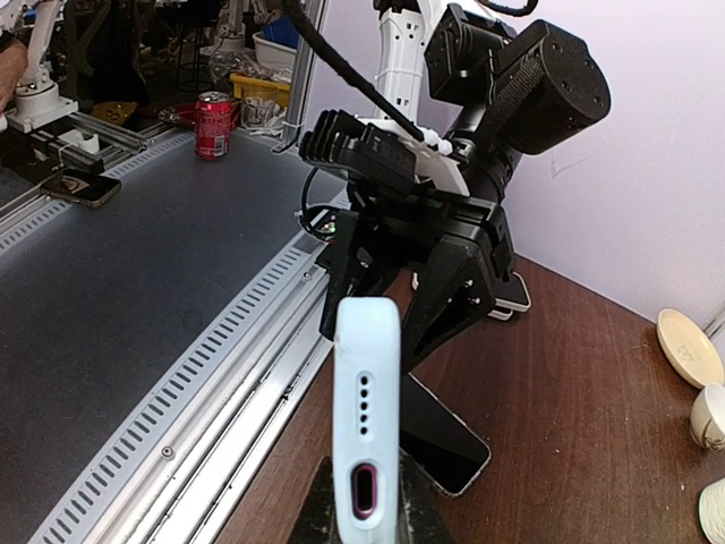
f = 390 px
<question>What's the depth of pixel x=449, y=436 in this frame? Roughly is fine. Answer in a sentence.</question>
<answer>In camera coordinates, pixel x=449, y=436 has a depth of 356 mm.</answer>
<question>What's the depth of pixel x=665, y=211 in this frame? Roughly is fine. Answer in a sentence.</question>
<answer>In camera coordinates, pixel x=665, y=211 has a depth of 555 mm.</answer>
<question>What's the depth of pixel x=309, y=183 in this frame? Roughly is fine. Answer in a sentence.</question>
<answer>In camera coordinates, pixel x=309, y=183 has a depth of 616 mm.</answer>
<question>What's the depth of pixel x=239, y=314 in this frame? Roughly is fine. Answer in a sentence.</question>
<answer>In camera coordinates, pixel x=239, y=314 has a depth of 416 mm.</answer>
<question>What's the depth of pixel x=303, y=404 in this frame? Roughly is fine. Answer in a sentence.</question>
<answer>In camera coordinates, pixel x=303, y=404 has a depth of 357 mm.</answer>
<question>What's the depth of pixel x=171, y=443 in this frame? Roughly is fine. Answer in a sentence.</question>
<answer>In camera coordinates, pixel x=171, y=443 has a depth of 287 mm.</answer>
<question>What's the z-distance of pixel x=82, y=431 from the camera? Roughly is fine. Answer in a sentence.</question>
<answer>Pixel x=82, y=431 appears at a camera distance of 262 mm.</answer>
